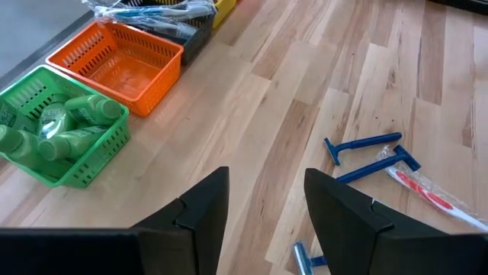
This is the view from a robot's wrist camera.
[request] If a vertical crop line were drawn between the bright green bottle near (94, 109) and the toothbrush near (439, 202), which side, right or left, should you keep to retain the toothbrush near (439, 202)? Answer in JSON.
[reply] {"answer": "right"}
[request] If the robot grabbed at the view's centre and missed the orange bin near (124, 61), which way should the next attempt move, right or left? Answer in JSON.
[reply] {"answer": "left"}
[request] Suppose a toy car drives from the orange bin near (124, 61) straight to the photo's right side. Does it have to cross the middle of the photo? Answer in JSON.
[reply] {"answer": "yes"}
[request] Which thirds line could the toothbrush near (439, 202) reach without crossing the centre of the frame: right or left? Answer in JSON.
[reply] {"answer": "right"}
